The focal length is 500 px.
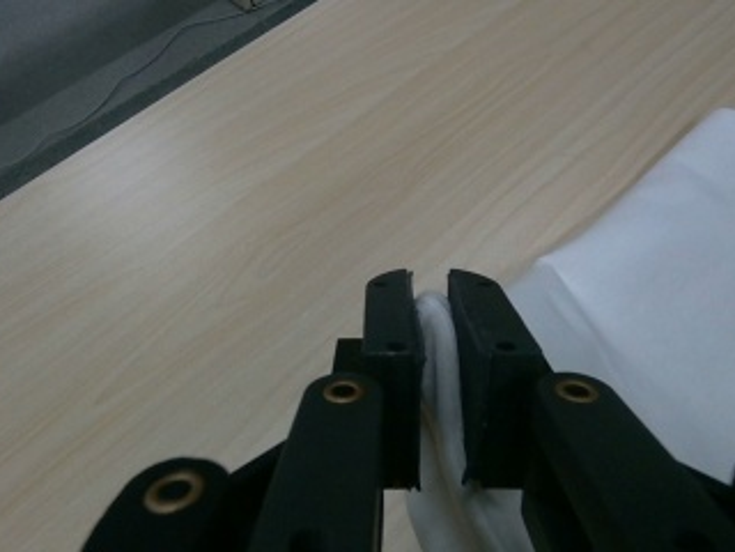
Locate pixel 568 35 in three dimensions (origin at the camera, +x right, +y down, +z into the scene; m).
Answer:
(0.136, -0.163, 0.330)

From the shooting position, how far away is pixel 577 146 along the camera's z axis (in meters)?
0.283

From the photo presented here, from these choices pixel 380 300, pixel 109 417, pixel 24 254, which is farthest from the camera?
pixel 24 254

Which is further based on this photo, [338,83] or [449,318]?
[338,83]

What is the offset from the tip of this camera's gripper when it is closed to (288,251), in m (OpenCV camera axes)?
(-0.057, -0.021, 0.161)

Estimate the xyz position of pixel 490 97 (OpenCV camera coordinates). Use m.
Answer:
(0.078, -0.112, 0.311)

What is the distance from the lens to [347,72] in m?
0.341

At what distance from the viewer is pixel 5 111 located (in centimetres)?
152.3

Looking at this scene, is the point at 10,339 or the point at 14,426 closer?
the point at 14,426

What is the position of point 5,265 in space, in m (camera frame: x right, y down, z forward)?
(-0.211, -0.006, 0.298)

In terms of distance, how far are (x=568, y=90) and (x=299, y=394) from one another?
24.3 cm

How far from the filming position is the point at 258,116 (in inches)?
13.03

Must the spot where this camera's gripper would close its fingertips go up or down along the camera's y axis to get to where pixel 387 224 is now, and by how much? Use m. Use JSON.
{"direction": "up", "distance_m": 0.036}

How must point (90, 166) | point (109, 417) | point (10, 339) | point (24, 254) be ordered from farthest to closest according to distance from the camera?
point (90, 166) > point (24, 254) > point (10, 339) > point (109, 417)

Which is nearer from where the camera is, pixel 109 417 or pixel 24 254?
pixel 109 417

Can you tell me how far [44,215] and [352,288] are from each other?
20.5 centimetres

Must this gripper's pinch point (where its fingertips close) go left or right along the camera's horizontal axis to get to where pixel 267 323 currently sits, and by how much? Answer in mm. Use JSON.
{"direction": "left", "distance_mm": 64}

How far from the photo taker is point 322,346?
0.244 m

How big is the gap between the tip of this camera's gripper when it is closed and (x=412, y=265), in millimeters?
147

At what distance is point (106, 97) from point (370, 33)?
1.433 meters

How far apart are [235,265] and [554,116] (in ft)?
0.680

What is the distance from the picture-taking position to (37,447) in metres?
0.239

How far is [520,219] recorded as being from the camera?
0.264m

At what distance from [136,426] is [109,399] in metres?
0.022

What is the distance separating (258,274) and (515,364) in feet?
0.688

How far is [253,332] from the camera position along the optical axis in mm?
253

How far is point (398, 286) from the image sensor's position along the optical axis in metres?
0.108
